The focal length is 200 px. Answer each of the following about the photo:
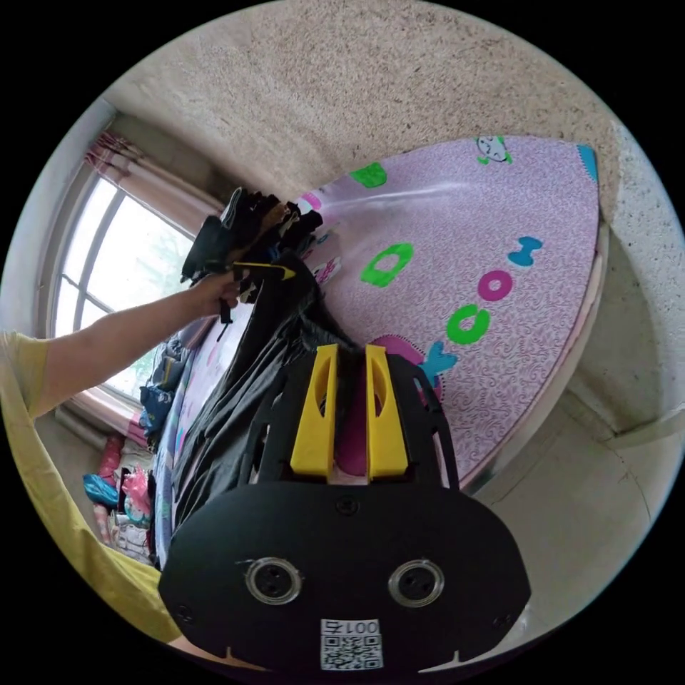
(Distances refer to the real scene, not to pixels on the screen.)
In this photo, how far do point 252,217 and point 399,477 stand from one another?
0.580 metres

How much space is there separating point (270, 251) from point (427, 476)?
0.571 meters

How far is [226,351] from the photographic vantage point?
68.4cm

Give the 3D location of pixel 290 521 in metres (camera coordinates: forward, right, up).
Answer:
(0.039, -0.014, -0.045)

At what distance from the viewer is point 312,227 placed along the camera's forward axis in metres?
0.507

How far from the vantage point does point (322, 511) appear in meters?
0.042

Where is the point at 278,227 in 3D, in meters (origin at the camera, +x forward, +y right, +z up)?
(0.456, -0.175, 0.319)

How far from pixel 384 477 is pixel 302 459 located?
29 mm

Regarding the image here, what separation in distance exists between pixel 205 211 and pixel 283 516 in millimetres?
1647

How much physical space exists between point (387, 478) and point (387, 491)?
0.042ft

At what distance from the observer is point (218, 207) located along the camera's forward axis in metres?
0.996

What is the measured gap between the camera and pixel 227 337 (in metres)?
0.780

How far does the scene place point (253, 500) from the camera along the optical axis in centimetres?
4.3

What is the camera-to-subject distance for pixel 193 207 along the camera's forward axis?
3.036ft

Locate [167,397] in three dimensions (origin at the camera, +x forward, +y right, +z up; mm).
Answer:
(1130, -1337, -369)

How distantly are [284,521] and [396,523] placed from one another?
0.095ft

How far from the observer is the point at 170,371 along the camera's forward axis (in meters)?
1.207

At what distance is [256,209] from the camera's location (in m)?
0.415
